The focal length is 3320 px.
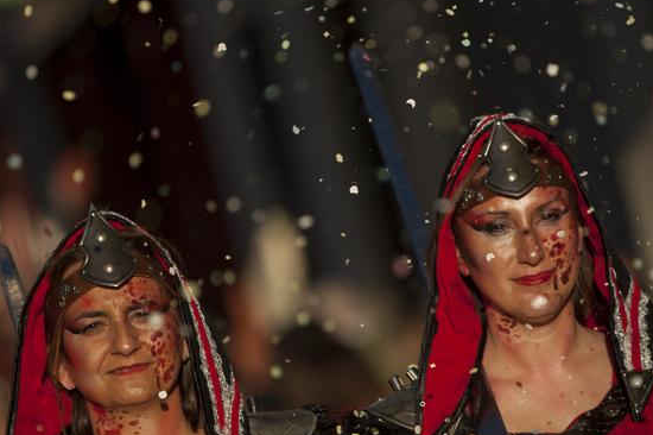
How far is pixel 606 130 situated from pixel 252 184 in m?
2.60

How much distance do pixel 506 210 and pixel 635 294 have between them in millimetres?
600

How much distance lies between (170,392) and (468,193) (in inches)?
46.9

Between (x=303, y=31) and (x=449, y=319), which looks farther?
(x=303, y=31)

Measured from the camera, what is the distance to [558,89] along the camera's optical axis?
17.3 m

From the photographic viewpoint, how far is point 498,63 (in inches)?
687

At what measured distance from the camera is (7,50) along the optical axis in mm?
19073

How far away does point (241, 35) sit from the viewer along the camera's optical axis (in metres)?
19.1

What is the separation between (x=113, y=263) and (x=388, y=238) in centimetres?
772

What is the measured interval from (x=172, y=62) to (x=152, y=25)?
242mm

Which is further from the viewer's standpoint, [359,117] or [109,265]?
[359,117]

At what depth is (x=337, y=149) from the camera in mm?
18860

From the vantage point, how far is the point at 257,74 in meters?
19.2

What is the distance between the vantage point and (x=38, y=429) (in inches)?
434

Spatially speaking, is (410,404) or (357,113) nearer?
(410,404)

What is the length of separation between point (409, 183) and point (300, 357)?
7.92m

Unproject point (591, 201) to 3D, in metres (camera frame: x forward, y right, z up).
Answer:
(11.43, 0.91, 0.06)

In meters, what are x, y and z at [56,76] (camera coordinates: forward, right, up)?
(18.81, -1.53, 0.80)

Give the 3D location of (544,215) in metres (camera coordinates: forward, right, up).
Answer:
(10.81, 0.71, 0.01)

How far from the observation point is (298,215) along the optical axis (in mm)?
19001

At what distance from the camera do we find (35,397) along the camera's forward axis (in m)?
11.1
